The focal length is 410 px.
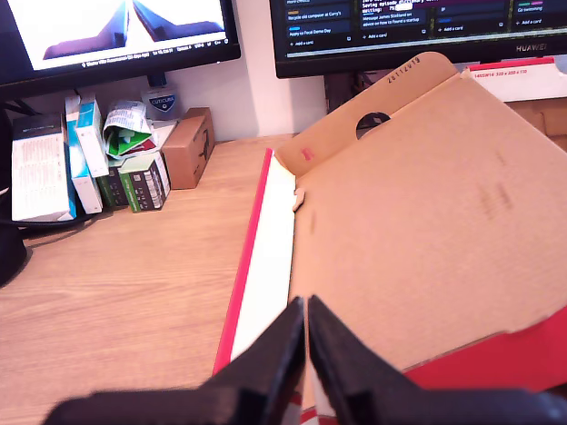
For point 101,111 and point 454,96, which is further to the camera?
point 101,111

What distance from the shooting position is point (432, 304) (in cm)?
20.9

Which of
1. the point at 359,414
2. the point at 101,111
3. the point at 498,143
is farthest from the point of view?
the point at 101,111

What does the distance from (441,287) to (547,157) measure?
103mm

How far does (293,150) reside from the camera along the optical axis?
18.91 inches

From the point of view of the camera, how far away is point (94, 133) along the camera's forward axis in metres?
0.43

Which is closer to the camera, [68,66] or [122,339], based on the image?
[122,339]

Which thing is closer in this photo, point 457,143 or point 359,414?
point 359,414

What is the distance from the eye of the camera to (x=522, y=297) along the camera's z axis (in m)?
0.18

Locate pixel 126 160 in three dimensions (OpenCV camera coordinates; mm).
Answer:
(-174, -58, 466)

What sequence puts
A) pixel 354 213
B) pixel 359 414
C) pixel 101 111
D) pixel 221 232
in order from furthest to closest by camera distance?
1. pixel 101 111
2. pixel 221 232
3. pixel 354 213
4. pixel 359 414

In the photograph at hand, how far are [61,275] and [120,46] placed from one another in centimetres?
26.2

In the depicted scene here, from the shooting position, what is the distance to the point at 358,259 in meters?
0.28

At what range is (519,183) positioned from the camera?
234mm

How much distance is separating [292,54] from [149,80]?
0.737 feet

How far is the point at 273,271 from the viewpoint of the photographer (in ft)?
1.00

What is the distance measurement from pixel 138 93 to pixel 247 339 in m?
0.47

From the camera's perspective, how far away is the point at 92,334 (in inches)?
12.37

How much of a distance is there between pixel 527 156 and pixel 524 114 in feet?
0.71

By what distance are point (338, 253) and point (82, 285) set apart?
9.01 inches

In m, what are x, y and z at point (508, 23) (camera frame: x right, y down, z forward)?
(0.236, -0.199, 0.431)

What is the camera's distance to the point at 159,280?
362mm

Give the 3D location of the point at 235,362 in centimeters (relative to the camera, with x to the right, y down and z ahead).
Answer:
(-1.0, 3.3, 8.9)
